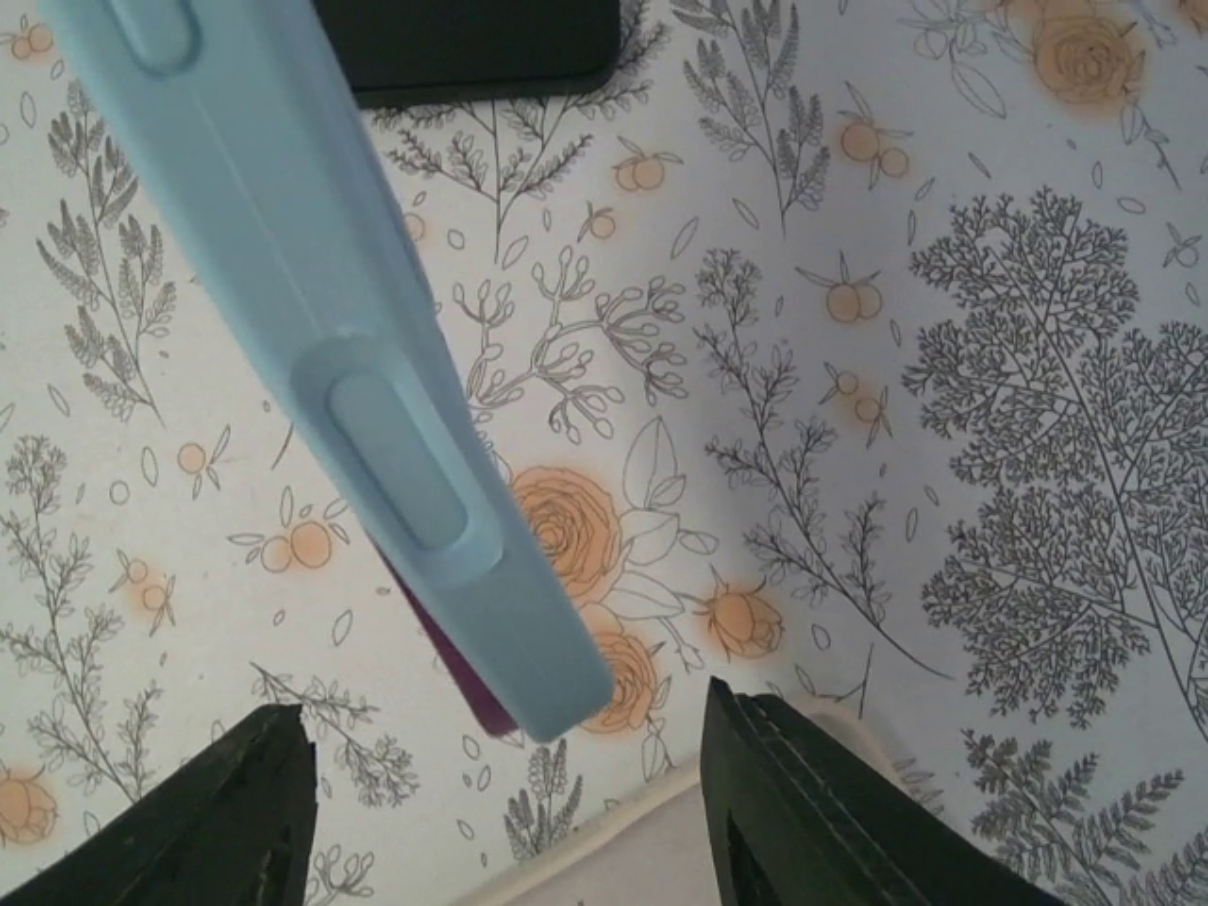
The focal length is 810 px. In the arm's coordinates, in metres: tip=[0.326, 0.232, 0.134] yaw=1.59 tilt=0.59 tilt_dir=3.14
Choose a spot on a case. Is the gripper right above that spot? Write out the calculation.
Case: at (329, 359)
Where the gripper would land: (525, 748)
Offset right in the picture ≈ -0.013 m
Offset up in the picture ≈ 0.035 m
Picture right, in the arm's axes = (cos(yaw), sin(yaw)) = (cos(1.59), sin(1.59)) = (-0.019, 1.000)
Picture up, in the arm's axes = (-sin(yaw), cos(yaw)) = (-1.000, -0.019)
Move = offset right · picture right + offset up · picture up = -0.013 · (-0.019, 1.000) + 0.035 · (-1.000, -0.019) = (-0.035, -0.014) m
New position = tip + move = (0.326, 0.232) + (-0.035, -0.014) = (0.291, 0.218) m
Distance to move = √((-0.035)² + (-0.014)²) = 0.038 m
Lined up (within 0.02 m)? 0.038 ≥ 0.02, so no
